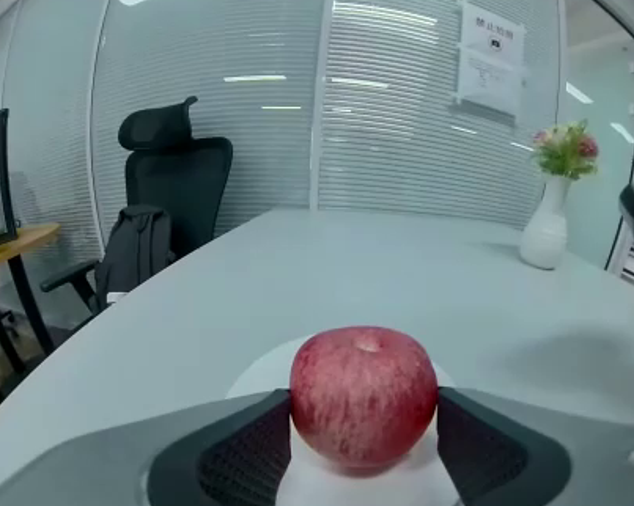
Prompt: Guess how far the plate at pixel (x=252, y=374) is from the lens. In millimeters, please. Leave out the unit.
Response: 158

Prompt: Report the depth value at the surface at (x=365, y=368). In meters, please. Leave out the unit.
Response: 0.08

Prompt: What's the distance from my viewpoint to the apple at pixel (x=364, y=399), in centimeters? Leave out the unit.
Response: 7

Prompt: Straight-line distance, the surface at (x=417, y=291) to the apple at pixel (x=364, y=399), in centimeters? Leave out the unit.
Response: 25

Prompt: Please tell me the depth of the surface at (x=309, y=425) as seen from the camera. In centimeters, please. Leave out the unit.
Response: 8

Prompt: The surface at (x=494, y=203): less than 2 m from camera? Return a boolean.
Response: True

